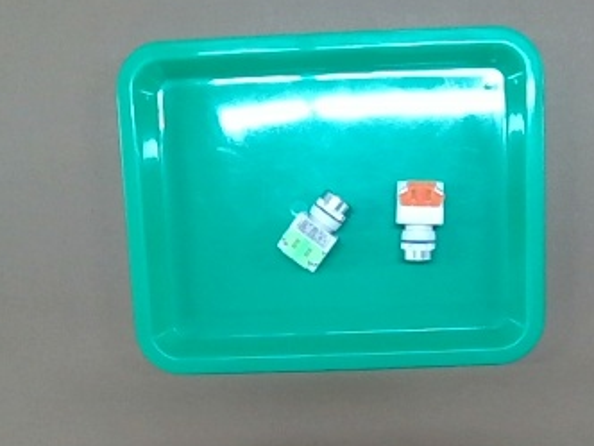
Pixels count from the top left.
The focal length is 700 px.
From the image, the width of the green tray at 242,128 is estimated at 328 millimeters.
